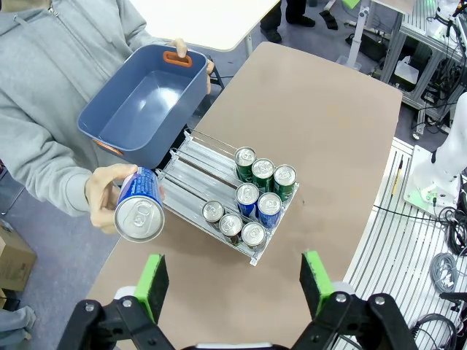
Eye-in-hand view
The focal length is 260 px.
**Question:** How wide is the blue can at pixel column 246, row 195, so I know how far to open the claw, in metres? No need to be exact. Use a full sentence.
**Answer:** To grasp the blue can at pixel column 246, row 195, the gripper must open about 0.04 m.

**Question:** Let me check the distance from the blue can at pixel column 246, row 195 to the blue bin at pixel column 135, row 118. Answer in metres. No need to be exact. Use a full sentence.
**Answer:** From the blue can at pixel column 246, row 195 to the blue bin at pixel column 135, row 118 it is 0.33 m.

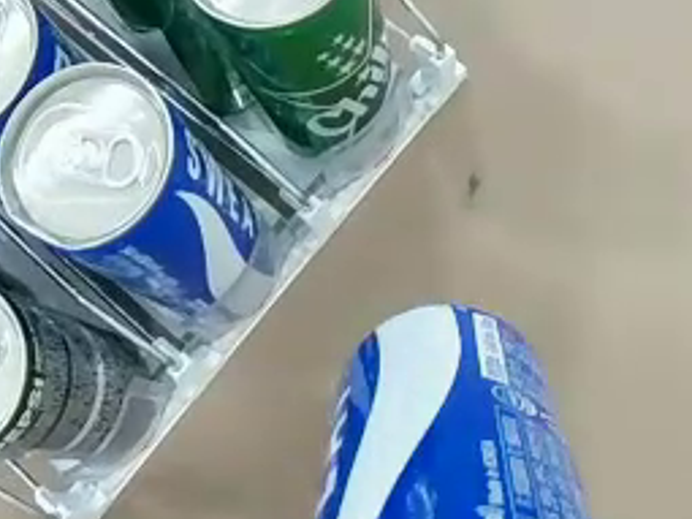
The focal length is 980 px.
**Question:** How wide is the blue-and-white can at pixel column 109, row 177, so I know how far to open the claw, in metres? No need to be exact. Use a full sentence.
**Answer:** To grasp the blue-and-white can at pixel column 109, row 177, the gripper must open about 0.05 m.

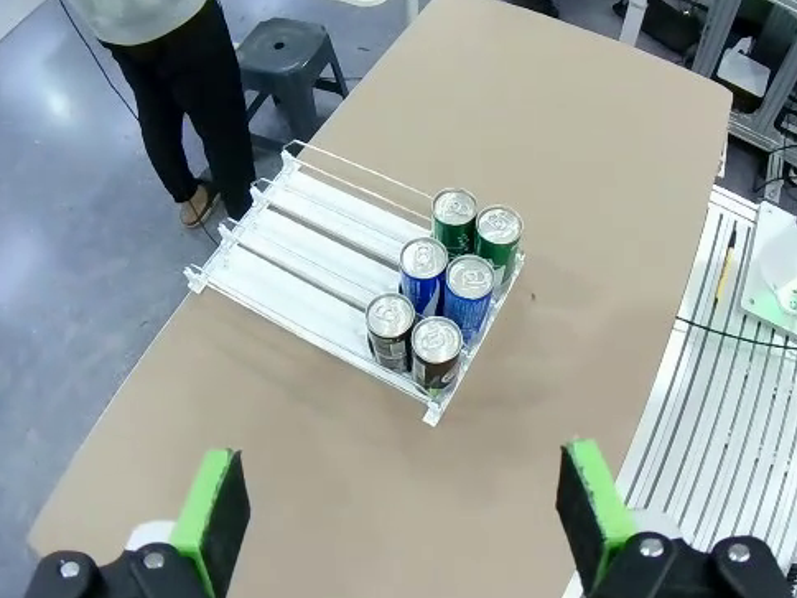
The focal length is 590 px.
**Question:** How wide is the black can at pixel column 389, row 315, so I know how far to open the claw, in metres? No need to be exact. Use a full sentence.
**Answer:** To grasp the black can at pixel column 389, row 315, the gripper must open about 0.04 m.

